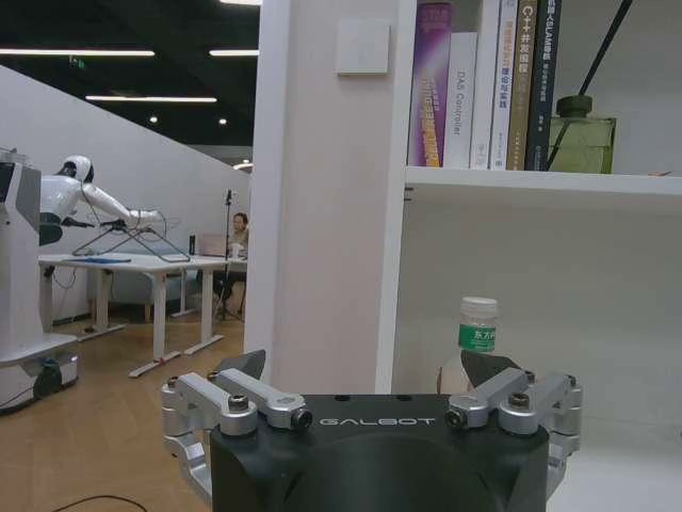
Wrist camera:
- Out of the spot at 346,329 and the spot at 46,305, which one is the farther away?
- the spot at 46,305
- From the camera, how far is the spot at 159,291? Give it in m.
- approximately 2.94 metres
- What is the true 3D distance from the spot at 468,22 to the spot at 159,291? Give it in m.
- approximately 2.78 metres
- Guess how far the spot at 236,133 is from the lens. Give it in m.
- approximately 6.48 metres
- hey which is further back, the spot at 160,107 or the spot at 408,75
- the spot at 160,107
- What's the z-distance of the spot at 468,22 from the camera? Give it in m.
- approximately 0.66 metres
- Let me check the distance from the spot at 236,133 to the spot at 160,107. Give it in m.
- approximately 1.32 metres
